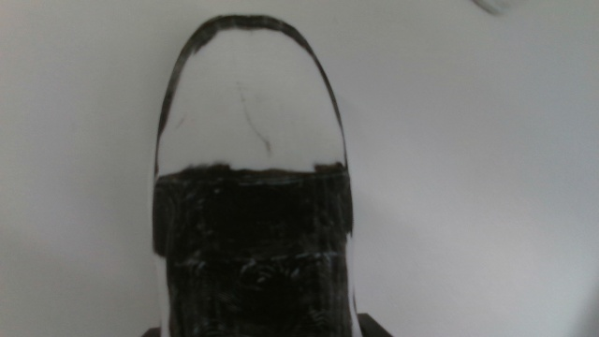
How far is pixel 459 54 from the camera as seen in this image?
13.1cm

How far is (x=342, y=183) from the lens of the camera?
119 mm

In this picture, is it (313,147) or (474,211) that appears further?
(474,211)

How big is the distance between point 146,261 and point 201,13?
0.08m

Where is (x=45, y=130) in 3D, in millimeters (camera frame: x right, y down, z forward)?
(-77, -12, 127)

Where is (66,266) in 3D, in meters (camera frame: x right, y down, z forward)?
(-0.073, 0.030, 0.132)

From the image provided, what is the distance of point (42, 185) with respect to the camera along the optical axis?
0.423ft

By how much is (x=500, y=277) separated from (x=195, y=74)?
11.3 centimetres

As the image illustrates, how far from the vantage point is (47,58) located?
125 millimetres

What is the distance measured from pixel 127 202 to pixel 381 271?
0.08m

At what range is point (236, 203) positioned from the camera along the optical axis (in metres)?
0.09

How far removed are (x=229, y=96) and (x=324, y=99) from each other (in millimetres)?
30

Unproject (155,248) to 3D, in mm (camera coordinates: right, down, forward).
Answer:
(-33, 18, 96)

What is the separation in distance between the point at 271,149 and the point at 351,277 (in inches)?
2.46

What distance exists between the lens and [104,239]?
0.13 m

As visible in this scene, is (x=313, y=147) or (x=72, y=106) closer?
(x=313, y=147)

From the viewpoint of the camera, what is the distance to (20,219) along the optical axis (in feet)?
0.43

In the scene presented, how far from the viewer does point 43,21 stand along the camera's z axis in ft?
0.41

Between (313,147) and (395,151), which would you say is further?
(395,151)

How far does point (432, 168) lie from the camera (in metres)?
0.13

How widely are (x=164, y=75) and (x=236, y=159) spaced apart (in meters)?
0.05
